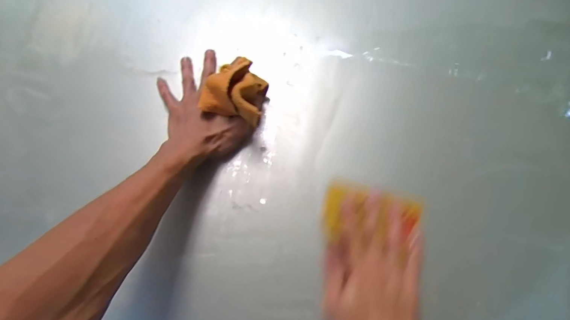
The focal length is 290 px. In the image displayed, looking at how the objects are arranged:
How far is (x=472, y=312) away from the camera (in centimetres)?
32.0

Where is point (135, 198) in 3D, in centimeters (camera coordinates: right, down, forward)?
(-13.3, 3.5, 26.0)

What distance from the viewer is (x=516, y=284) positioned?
1.097 ft

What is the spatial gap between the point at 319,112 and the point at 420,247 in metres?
0.210

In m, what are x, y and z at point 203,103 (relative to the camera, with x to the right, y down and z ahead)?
(-0.097, -0.068, 0.347)

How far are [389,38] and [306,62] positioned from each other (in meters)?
0.157

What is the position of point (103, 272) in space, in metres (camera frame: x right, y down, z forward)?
(-0.136, 0.085, 0.218)

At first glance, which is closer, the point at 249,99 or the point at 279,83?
the point at 249,99

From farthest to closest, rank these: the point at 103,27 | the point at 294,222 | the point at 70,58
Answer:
1. the point at 103,27
2. the point at 70,58
3. the point at 294,222

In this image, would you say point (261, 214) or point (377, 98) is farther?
point (377, 98)

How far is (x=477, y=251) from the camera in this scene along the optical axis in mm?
345

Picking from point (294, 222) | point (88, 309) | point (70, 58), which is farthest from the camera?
point (70, 58)

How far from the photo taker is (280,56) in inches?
17.10

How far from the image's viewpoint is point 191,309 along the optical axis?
329 millimetres

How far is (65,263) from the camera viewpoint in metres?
0.201

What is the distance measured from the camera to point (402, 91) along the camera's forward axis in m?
0.435

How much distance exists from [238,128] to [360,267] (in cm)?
21.5

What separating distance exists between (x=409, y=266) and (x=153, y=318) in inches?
11.54

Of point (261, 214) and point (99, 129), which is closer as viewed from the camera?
point (261, 214)

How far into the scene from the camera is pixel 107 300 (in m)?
0.226

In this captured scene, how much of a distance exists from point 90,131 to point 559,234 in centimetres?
79.6

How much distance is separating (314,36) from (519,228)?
1.234ft

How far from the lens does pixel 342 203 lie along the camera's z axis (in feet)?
1.143
